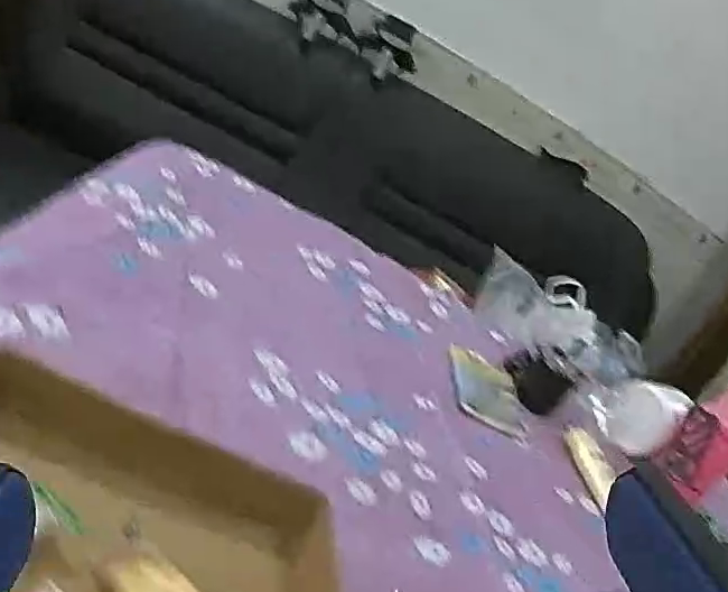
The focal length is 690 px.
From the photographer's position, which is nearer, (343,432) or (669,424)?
(343,432)

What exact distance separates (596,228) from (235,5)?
1.04m

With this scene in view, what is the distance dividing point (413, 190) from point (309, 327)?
3.376ft

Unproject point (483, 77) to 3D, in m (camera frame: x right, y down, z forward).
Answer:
(0.314, -0.561, 1.707)

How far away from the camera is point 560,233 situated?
1653 mm

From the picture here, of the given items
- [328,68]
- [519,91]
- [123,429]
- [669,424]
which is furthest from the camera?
[519,91]

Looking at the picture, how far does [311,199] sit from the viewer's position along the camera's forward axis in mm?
1501

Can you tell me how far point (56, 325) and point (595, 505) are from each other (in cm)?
50.0

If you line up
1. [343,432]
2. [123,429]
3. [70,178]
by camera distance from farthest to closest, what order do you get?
[70,178], [343,432], [123,429]

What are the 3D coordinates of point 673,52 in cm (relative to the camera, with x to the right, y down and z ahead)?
(86.0, -65.6, 167.1)

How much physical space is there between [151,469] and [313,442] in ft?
0.46

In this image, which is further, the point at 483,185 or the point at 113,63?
the point at 483,185

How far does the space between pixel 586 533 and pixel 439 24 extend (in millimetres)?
1409

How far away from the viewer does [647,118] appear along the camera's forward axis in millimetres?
1750

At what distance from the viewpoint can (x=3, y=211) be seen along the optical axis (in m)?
1.07

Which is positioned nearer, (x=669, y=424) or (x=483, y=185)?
(x=669, y=424)

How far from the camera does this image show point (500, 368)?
0.74 meters

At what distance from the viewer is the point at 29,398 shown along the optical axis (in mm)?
322

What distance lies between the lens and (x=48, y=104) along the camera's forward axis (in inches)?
53.43

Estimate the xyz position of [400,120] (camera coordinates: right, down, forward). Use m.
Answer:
(0.086, -0.402, 1.550)

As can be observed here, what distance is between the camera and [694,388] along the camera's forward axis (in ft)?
5.92

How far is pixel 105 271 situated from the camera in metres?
0.47

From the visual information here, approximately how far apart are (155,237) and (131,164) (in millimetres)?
132
